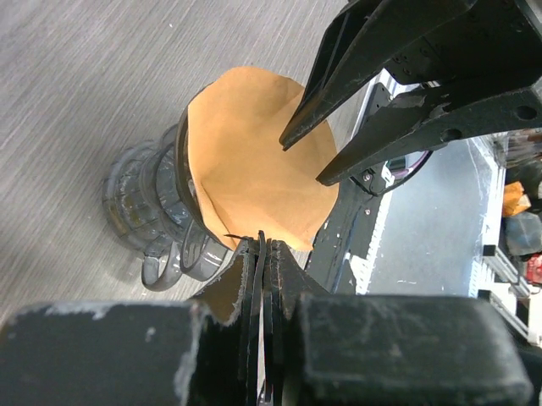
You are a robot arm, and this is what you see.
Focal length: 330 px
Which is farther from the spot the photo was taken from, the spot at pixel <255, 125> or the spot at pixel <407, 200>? The spot at pixel <407, 200>
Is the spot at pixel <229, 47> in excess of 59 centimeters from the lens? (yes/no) No
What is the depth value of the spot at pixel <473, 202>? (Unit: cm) 78.9 centimeters
